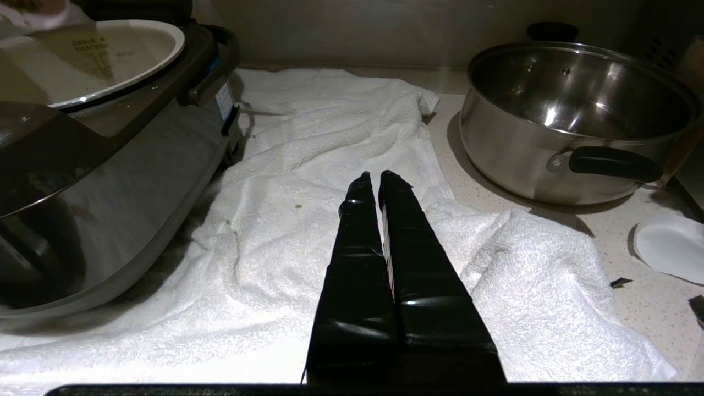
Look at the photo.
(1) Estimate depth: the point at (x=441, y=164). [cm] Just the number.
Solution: 45
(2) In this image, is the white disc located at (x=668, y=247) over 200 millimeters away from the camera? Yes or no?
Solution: Yes
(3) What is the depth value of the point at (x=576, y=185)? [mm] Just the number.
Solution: 359
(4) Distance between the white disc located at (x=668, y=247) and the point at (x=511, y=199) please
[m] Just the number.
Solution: 0.16
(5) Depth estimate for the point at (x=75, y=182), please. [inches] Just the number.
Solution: 8
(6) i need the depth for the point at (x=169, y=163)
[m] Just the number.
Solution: 0.31
